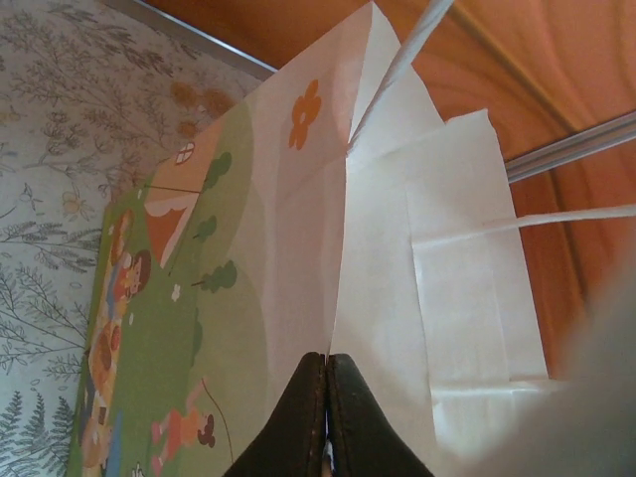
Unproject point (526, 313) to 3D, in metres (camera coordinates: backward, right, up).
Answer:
(-0.183, 0.099, -0.036)

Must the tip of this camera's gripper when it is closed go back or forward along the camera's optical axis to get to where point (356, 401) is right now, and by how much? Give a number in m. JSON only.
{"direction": "back", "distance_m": 0.030}

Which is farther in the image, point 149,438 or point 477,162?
point 477,162

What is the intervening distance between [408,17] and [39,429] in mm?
532

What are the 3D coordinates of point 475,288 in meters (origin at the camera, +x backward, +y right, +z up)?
(-0.199, 0.081, -0.026)

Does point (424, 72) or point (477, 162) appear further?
point (424, 72)

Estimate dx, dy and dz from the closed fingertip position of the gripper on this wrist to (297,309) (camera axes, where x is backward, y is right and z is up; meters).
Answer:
(-0.031, -0.009, 0.009)

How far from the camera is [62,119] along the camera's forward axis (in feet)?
1.016

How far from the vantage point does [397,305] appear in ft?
0.706

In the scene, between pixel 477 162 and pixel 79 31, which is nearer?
pixel 477 162

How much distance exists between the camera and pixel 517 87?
0.598m

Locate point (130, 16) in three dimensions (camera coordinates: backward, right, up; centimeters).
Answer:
(-37.9, -18.6, 21.8)

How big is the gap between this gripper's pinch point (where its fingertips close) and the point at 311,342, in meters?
0.023

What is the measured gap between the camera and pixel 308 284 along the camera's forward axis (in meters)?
0.124

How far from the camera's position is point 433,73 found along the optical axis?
0.559 meters

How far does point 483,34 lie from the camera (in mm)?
496

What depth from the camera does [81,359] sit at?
27.6 centimetres

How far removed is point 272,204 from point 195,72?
326 millimetres

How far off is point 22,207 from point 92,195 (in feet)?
0.157

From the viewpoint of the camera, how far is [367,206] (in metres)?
0.217

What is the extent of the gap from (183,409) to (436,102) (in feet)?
1.971

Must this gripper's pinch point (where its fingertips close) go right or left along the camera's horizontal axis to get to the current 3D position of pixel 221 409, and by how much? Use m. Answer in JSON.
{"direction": "left", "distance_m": 0.039}

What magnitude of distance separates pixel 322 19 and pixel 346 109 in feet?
1.298

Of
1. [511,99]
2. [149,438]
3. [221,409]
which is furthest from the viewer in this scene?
[511,99]

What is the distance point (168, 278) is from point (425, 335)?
0.456 feet

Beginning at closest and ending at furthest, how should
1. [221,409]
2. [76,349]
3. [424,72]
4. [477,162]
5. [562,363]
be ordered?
[221,409], [477,162], [76,349], [424,72], [562,363]

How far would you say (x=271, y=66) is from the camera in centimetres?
51.0
